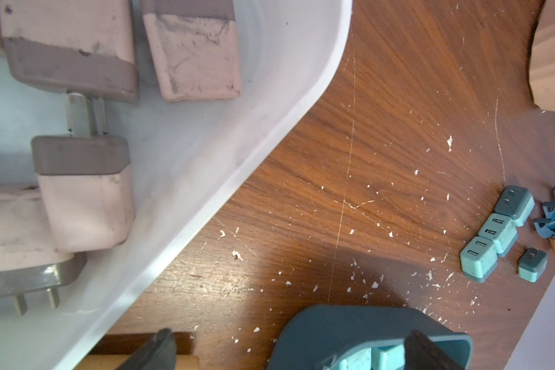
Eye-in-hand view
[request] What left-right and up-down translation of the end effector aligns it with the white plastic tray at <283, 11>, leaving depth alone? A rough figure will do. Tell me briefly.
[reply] About 2mm left and 114mm up.
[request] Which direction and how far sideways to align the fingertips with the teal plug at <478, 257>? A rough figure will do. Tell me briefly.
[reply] For the teal plug at <478, 257>: 254mm right.
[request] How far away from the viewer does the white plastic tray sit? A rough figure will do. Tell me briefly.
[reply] 131mm.
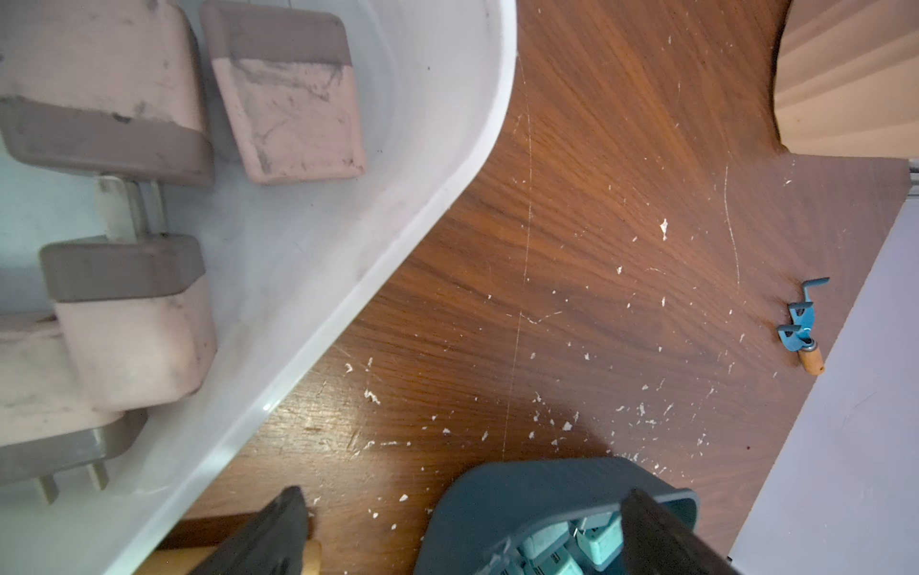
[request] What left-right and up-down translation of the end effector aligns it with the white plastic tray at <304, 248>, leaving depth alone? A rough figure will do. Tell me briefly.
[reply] About 65mm left and 46mm up.
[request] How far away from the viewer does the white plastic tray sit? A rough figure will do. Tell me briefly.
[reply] 136mm.
